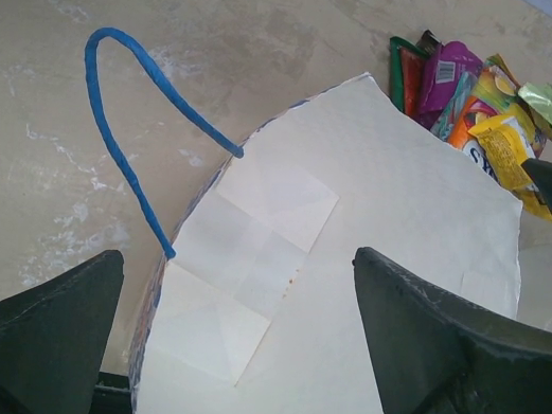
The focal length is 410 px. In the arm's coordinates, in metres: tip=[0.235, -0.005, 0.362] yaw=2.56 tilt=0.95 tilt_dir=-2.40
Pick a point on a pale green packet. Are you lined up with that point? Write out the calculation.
Pale green packet: pixel (548, 114)
Going straight down, the gripper lands at: (153, 230)
Gap right in the image ~ 0.396 m
Gap up in the image ~ 0.126 m
Image right, in the arm's axes = (cos(yaw), sin(yaw)) = (cos(2.56), sin(2.56)) = (-0.836, 0.549)
Image up, in the arm's axes = (-sin(yaw), cos(yaw)) = (-0.549, -0.836)
Move = gap right * image right + gap up * image up = 0.396 * (-0.836, 0.549) + 0.126 * (-0.549, -0.836) = (-0.400, 0.112) m
Target = tip + move = (0.235, -0.005) + (-0.400, 0.112) = (-0.165, 0.107) m
Distance to move = sqrt((-0.400)**2 + 0.112**2) = 0.415 m
Lined up (within 0.02 m)? 0.415 >= 0.02, so no
